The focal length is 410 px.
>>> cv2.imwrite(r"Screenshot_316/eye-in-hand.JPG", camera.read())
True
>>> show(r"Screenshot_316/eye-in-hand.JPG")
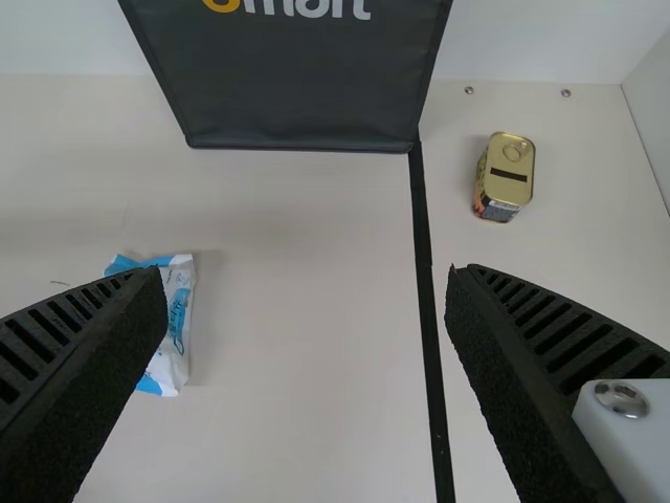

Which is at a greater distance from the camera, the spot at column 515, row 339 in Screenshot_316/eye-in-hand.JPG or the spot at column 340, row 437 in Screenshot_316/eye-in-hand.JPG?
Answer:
I think the spot at column 340, row 437 in Screenshot_316/eye-in-hand.JPG.
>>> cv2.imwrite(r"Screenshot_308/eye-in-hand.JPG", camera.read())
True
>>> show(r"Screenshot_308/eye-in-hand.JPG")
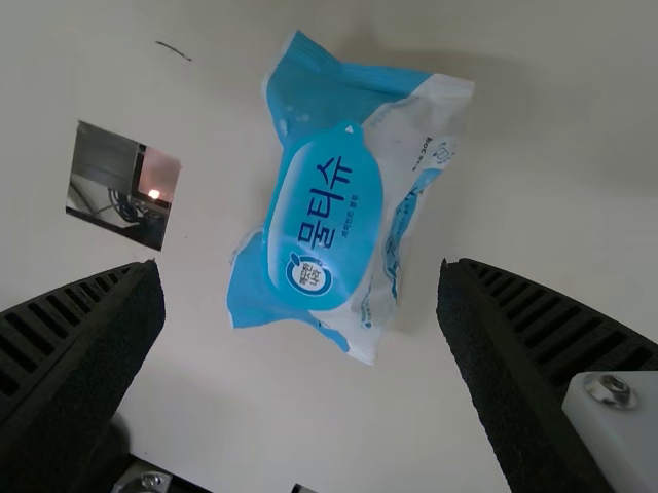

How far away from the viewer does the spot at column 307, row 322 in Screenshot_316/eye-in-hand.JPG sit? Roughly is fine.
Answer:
443mm from the camera.
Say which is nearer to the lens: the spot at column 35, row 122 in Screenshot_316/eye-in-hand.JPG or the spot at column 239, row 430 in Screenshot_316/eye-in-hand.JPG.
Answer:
The spot at column 239, row 430 in Screenshot_316/eye-in-hand.JPG, by the look of it.
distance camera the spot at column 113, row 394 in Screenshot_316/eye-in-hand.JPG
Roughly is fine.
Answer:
About 85mm from the camera.
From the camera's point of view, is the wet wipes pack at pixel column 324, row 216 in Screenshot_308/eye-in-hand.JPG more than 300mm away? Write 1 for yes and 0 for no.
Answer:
0
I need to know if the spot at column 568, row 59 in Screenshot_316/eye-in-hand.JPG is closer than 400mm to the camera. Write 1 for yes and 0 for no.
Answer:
0
